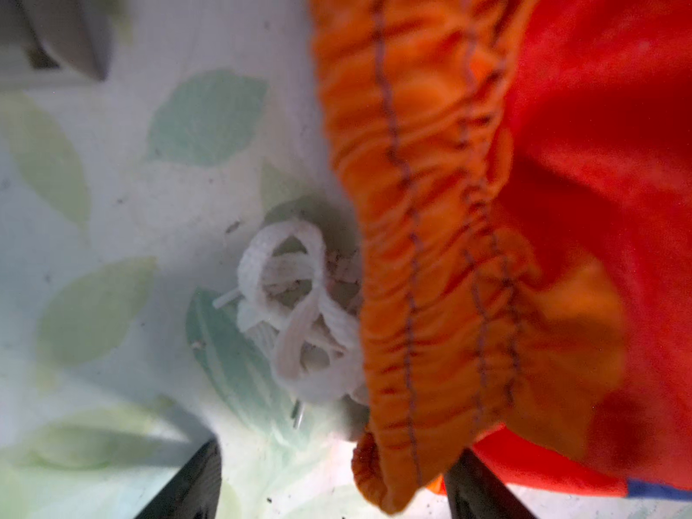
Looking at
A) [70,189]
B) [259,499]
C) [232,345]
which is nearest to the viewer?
[70,189]

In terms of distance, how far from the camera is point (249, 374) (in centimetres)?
8.2

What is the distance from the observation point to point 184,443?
0.08 m

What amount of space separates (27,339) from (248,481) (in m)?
0.08

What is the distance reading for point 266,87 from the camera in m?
0.06

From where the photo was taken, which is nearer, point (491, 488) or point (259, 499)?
point (491, 488)

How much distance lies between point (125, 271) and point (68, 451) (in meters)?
0.06

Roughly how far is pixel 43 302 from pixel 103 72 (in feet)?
0.16

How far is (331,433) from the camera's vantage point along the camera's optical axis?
0.10 m

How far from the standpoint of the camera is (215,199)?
66 mm

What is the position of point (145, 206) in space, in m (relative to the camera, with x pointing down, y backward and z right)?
(-0.011, -0.063, -0.044)

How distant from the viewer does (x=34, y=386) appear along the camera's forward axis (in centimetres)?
6.7

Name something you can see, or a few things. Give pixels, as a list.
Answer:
- white drawstring [299, 315]

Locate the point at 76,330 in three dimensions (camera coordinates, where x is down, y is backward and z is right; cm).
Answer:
(1.6, -6.6, -6.6)

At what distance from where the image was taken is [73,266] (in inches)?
2.44

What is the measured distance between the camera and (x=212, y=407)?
8.2 centimetres

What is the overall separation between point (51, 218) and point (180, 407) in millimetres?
54

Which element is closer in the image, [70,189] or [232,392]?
[70,189]
